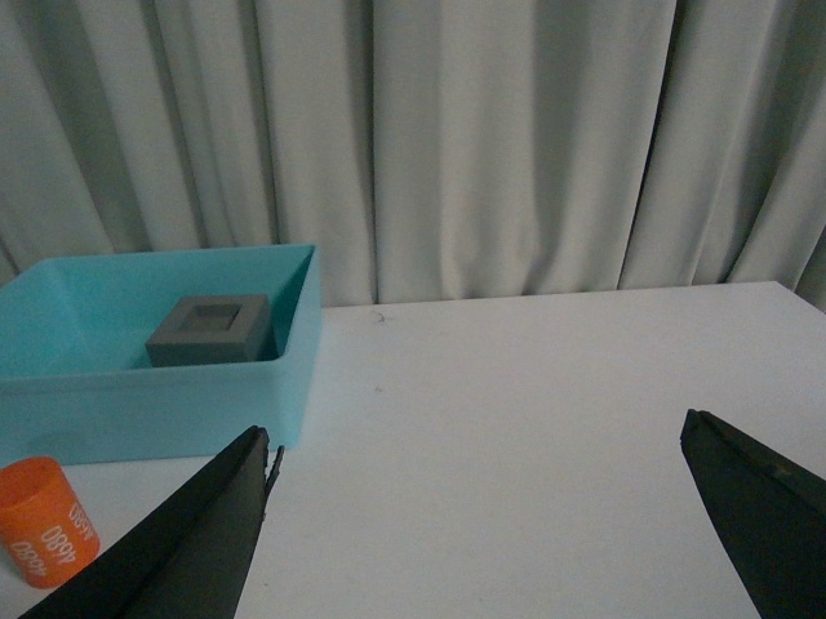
Own-frame vertical end effector shift toward the orange cylinder located at [45, 522]:
down
the orange cylinder located at [45, 522] side relative to gripper (left/right):
left
the square-recess cube located at [209, 329] L/R of the jaws:
left
forward gap from the jaw tips along the gripper's axis to the square-recess cube located at [209, 329] (inches):
13
fingertip approach distance the orange cylinder located at [45, 522] (inches):
6
